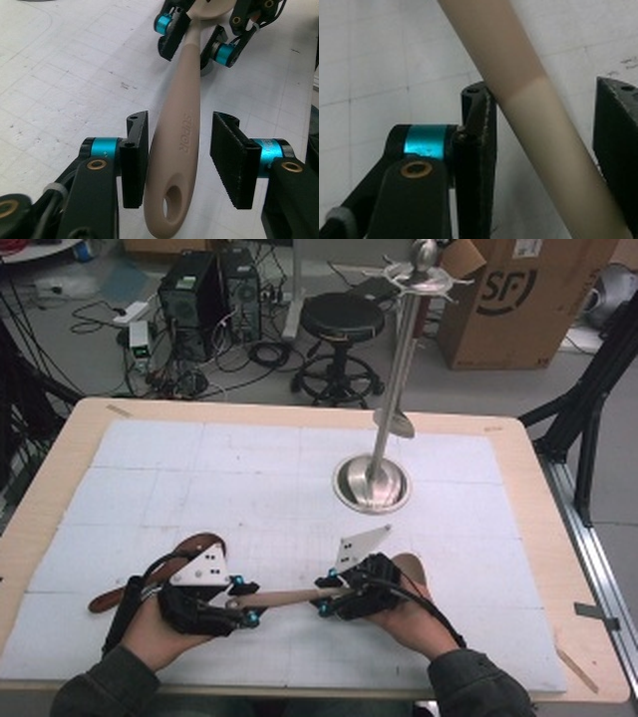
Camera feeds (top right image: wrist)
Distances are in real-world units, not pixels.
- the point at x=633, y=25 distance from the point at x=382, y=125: 10.8 cm
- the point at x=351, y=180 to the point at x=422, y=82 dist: 4.5 cm
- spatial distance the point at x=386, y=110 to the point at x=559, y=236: 7.9 cm
